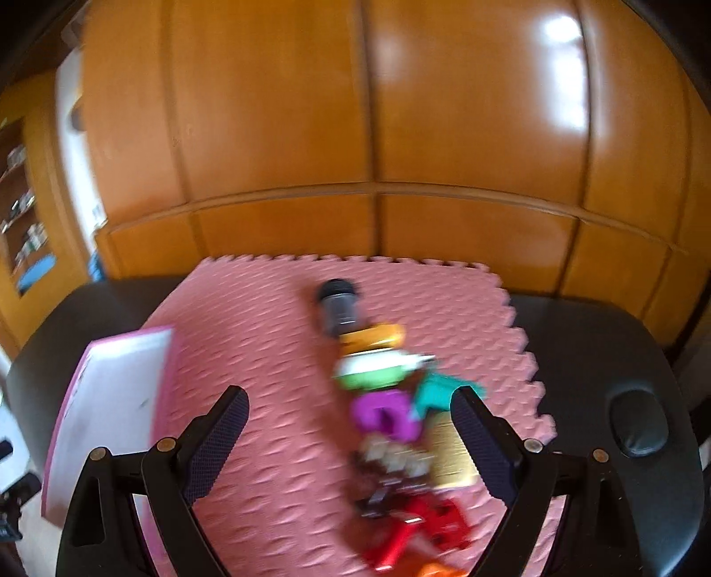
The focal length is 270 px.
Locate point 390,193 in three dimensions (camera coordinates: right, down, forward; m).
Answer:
(0.067, -0.189, 0.411)

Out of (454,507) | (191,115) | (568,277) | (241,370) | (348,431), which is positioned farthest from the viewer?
(568,277)

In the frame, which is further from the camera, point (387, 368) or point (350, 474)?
point (387, 368)

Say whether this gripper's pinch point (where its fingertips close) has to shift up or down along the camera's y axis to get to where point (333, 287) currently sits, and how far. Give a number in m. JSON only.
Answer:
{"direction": "up", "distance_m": 0.063}

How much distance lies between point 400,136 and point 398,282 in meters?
0.231

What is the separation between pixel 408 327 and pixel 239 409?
27.0cm

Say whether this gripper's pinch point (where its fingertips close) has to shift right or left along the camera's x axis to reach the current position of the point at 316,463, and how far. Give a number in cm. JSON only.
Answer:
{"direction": "left", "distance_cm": 3.0}

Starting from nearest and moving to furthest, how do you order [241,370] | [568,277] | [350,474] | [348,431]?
[350,474] → [348,431] → [241,370] → [568,277]

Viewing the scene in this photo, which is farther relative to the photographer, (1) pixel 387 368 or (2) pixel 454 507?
(1) pixel 387 368

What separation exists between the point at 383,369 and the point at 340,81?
40.1 cm

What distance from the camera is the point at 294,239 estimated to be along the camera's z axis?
0.489 meters

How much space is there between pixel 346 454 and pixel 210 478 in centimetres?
17.1

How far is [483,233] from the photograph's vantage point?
1.379 ft

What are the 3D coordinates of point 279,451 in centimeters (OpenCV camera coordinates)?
(-6.4, 13.0, 22.1)

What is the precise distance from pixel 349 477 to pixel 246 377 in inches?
6.34

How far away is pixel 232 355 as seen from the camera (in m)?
0.316

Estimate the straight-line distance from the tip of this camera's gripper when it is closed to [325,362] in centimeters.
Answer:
17.8

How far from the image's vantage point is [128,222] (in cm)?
51.1

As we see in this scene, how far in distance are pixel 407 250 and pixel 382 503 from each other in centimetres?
40.0

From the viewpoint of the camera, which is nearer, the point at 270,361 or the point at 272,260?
the point at 270,361

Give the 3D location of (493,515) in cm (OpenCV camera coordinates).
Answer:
(11.9, 17.1, 15.5)

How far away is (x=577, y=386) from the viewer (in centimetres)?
24.4

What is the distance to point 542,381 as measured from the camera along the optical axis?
0.839 ft

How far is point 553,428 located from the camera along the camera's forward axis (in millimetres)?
206

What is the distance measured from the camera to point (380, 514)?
0.525ft

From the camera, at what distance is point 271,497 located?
0.608ft

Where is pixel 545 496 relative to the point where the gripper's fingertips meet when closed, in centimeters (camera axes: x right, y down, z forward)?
(4.9, 1.1, -8.6)
